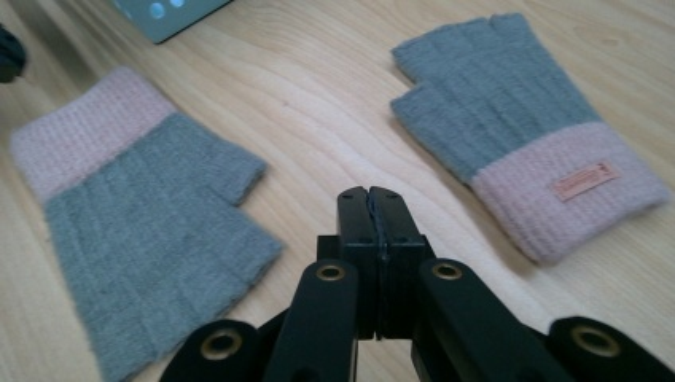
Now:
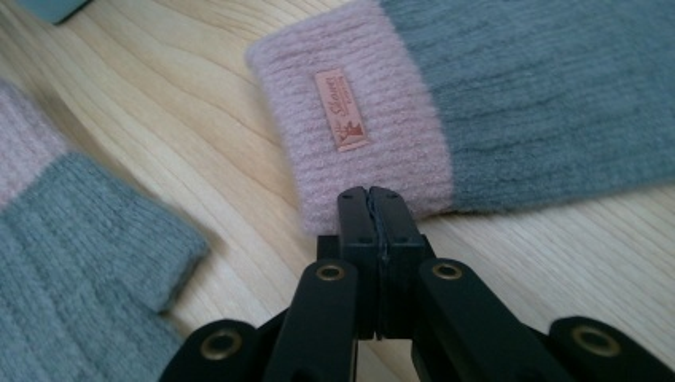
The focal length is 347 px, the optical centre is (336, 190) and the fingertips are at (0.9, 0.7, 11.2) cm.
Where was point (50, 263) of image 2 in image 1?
[164, 174]
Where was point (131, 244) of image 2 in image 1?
[217, 164]
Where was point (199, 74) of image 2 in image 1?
[257, 75]
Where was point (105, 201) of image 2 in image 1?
[200, 140]
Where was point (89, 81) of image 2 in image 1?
[180, 78]
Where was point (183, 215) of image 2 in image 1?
[247, 154]
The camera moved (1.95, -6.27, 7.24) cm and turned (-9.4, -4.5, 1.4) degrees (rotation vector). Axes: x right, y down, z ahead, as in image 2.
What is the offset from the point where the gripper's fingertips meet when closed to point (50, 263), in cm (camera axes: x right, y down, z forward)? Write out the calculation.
Same point in image 1: (164, 174)
Lens distortion: small
With the camera's turn undone = (164, 174) rotated by (9.4, 4.5, -1.4) degrees = (193, 121)
Disparity in x = 193 - 50 = 143 px
Pixels from centre = 193 - 336 = -143 px
Depth = (focal length × move right - pixels from centre × move ahead) / disparity = (347 × 1.95 - (-143) × 7.24) / 143 = (676.65 - (-1035.32)) / 143 = 1711.97 / 143 = 12.0 cm
Right of the camera = (x - centre x) × depth / focal length = (50 - 336) × 12.0 / 347 = -9.9 cm
Down from the camera = (y - centre y) × depth / focal length = (263 - 190) × 12.0 / 347 = 2.5 cm
Offset = (right, down, depth) - fingertips = (-9.9, 2.5, 12.0) - (0.9, 0.7, 11.2) = (-10.8, 1.8, 0.8) cm
Between the fingers? no
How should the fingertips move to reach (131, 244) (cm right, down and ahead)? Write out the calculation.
Same point in image 1: (217, 164)
Lens distortion: small
With the camera's turn undone = (217, 164) rotated by (9.4, 4.5, -1.4) degrees = (243, 109)
Disparity in y = 109 - 244 = -135 px
Pixels from centre = 109 - 190 = -81 px
Depth = (focal length × move down - pixels from centre × move ahead) / disparity = (347 × (-6.27) - (-81) × 7.24) / (-135) = (-2175.69 - (-586.44)) / (-135) = -1589.25 / (-135) = 11.8 cm
Right of the camera = (x - centre x) × depth / focal length = (131 - 336) × 11.8 / 347 = -7.0 cm
Down from the camera = (y - centre y) × depth / focal length = (244 - 190) × 11.8 / 347 = 1.8 cm
Offset = (right, down, depth) - fingertips = (-7.0, 1.8, 11.8) - (0.9, 0.7, 11.2) = (-7.9, 1.1, 0.6) cm
Between the fingers? no
